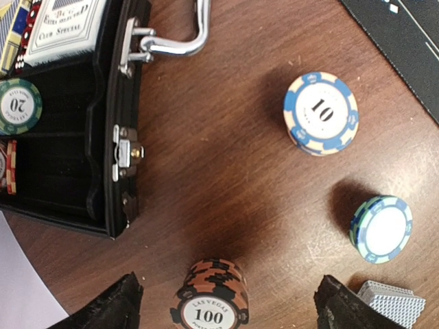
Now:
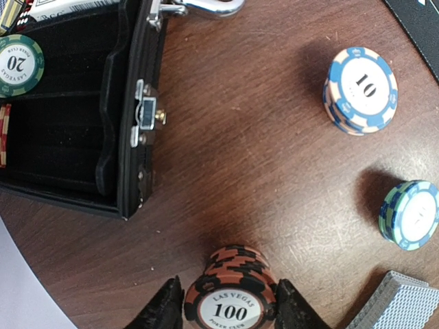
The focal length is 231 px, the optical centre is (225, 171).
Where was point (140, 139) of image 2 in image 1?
[120, 174]
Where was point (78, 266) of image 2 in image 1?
[82, 276]
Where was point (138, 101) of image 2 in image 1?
[116, 143]
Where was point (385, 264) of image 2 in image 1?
[361, 274]
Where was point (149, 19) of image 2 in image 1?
[120, 69]
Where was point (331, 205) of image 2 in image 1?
[299, 222]
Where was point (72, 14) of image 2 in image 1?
[60, 61]
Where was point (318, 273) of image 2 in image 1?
[292, 283]
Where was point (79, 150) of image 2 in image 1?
[76, 179]
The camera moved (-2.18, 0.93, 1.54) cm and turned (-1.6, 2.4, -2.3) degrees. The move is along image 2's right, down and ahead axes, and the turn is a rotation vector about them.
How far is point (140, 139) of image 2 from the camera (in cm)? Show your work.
In image 1: (120, 174)
Lens distortion: too large to triangulate
Depth by eye ≈ 8.9 cm
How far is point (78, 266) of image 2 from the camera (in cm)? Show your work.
In image 1: (82, 276)
Lens distortion: too large to triangulate
Depth by eye ≈ 13.0 cm
